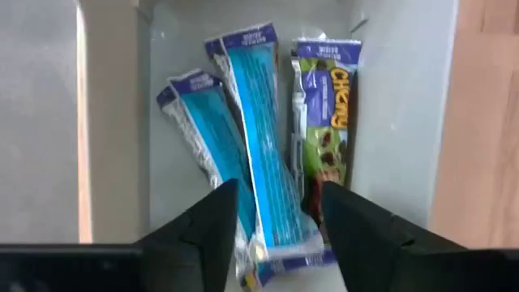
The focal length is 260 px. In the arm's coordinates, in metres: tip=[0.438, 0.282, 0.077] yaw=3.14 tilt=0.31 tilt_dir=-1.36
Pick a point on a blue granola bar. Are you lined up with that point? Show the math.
Blue granola bar: pixel (259, 154)
Where the gripper would land: (285, 186)
Error right in the picture ≈ -0.012 m
Error up in the picture ≈ 0.016 m
Picture right, in the arm's axes = (cos(yaw), sin(yaw)) = (cos(3.14), sin(3.14)) = (-1.000, 0.002)
Picture up, in the arm's axes = (-sin(yaw), cos(yaw)) = (-0.002, -1.000)
Move = error right × picture right + error up × picture up = -0.012 × (-1.000, 0.002) + 0.016 × (-0.002, -1.000) = (0.012, -0.016) m
Target = tip + move = (0.438, 0.282) + (0.012, -0.016) = (0.450, 0.266) m
Length of the move = √(0.012² + (-0.016)²) = 0.02000 m
Lined up (within 0.02 m)? 0.02000 ≥ 0.02, so no
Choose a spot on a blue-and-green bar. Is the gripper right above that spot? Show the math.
Blue-and-green bar: pixel (328, 114)
Where the gripper would land: (285, 186)
Error right in the picture ≈ 0.023 m
Error up in the picture ≈ 0.035 m
Picture right, in the arm's axes = (cos(yaw), sin(yaw)) = (cos(3.14), sin(3.14)) = (-1.000, 0.002)
Picture up, in the arm's axes = (-sin(yaw), cos(yaw)) = (-0.002, -1.000)
Move = error right × picture right + error up × picture up = 0.023 × (-1.000, 0.002) + 0.035 × (-0.002, -1.000) = (-0.023, -0.035) m
Target = tip + move = (0.438, 0.282) + (-0.023, -0.035) = (0.415, 0.247) m
Length of the move = √((-0.023)² + (-0.035)²) = 0.042 m
Lined up (within 0.02 m)? 0.042 ≥ 0.02, so no
